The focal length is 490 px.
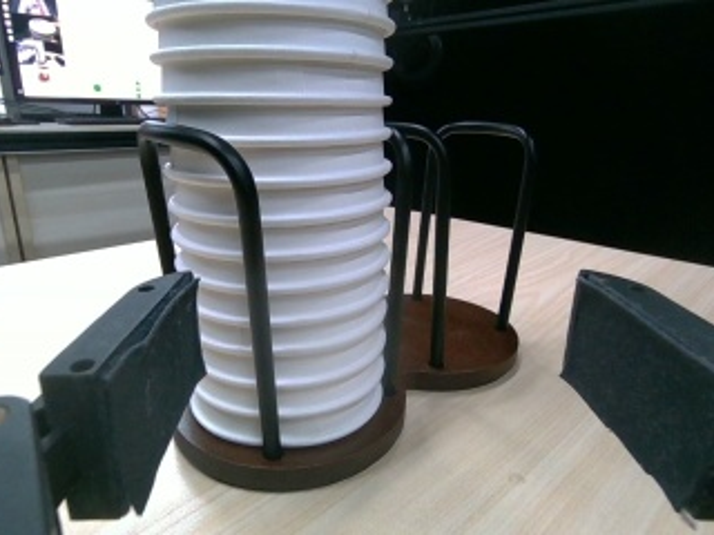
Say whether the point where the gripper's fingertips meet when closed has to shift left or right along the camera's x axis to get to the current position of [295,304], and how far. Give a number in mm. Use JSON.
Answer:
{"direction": "left", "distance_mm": 26}

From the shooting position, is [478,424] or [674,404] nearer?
[674,404]

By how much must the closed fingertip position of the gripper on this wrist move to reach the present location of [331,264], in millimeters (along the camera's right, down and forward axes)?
(-13, -9, 55)

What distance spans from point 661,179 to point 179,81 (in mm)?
723

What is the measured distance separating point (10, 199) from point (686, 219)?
1.501 metres

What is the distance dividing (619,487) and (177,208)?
198mm

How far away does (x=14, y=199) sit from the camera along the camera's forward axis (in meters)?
1.262

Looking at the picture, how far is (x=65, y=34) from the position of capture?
1512 millimetres

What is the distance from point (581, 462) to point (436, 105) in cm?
90.4

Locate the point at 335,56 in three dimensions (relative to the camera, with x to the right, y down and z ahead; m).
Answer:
(-0.007, -0.064, 0.146)

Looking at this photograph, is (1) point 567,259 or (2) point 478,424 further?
(1) point 567,259

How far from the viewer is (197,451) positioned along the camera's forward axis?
185mm

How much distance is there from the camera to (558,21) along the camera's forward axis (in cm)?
76.7

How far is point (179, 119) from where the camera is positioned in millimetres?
155

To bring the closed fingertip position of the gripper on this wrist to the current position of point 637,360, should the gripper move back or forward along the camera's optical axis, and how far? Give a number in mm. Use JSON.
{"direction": "back", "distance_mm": 31}

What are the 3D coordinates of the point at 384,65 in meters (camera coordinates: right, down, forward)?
(0.009, -0.069, 0.166)

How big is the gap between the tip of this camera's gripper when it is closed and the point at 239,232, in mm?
65

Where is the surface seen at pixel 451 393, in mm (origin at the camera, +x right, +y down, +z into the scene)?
(48, 64, 248)

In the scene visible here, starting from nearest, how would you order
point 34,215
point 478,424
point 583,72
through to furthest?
point 478,424 < point 583,72 < point 34,215

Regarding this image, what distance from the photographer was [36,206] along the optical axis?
4.304 ft

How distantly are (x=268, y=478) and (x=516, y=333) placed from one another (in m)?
0.199

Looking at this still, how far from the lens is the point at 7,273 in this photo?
0.400 meters

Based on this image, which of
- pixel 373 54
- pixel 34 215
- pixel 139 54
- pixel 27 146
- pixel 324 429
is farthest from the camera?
pixel 139 54

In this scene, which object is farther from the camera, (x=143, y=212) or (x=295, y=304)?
(x=143, y=212)

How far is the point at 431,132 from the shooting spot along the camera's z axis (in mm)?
218

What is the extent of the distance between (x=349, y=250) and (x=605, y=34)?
28.94 inches

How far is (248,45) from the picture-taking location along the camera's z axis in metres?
0.138
